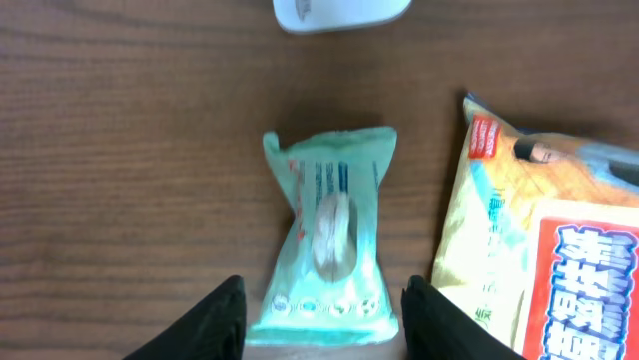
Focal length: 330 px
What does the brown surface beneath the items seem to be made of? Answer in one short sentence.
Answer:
It seems to be made of wood or a wood-grain material.
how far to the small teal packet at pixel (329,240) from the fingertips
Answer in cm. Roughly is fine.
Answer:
About 6 centimeters.
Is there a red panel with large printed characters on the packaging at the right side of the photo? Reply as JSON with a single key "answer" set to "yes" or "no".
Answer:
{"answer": "yes"}
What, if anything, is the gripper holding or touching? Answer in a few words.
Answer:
Nothing that can be seen
